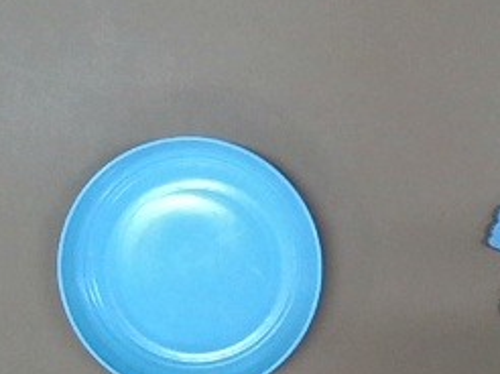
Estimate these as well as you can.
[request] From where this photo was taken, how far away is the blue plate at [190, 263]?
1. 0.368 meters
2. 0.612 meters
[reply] 2.
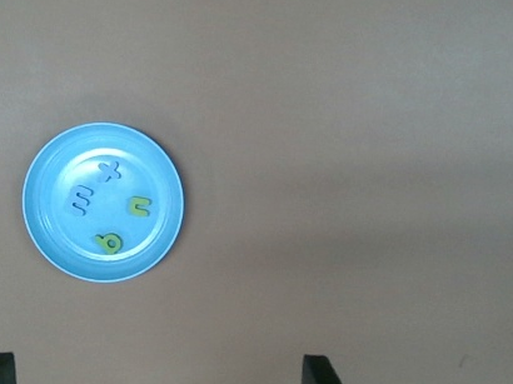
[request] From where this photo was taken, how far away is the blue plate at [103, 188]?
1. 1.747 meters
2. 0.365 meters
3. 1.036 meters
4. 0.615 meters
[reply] 4.
